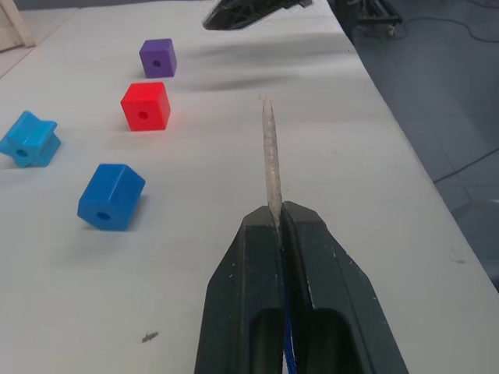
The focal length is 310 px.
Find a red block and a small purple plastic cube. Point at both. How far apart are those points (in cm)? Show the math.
Red block: pixel (144, 103), depth: about 23.2 cm
Small purple plastic cube: pixel (157, 52), depth: about 29.6 cm
Gap across the image: about 6.7 cm
Depth gap = 29.6 - 23.2 = 6.4 cm
Distance = sqrt(gap across the image^2 + depth gap^2) = sqrt(6.7^2 + 6.4^2) = 9.3 cm
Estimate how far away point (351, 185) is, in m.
0.20
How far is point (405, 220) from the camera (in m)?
0.18
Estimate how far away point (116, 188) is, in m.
0.17
